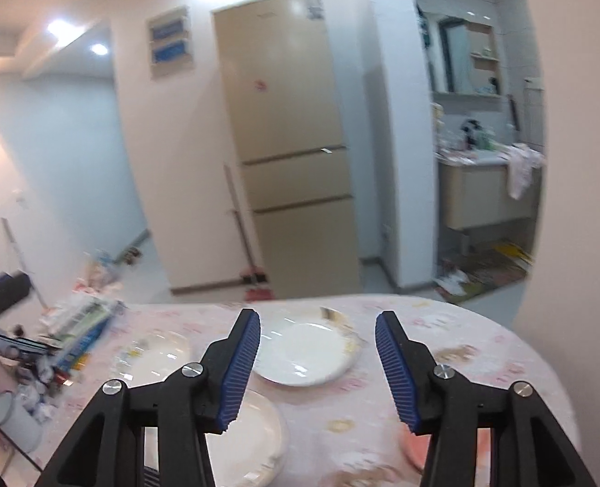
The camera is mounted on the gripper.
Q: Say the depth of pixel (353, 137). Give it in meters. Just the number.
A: 1.76
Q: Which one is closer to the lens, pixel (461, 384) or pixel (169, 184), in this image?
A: pixel (461, 384)
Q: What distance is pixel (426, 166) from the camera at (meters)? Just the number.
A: 1.38
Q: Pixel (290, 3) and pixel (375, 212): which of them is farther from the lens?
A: pixel (375, 212)
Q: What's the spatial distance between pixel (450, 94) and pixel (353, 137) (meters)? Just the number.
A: 0.77
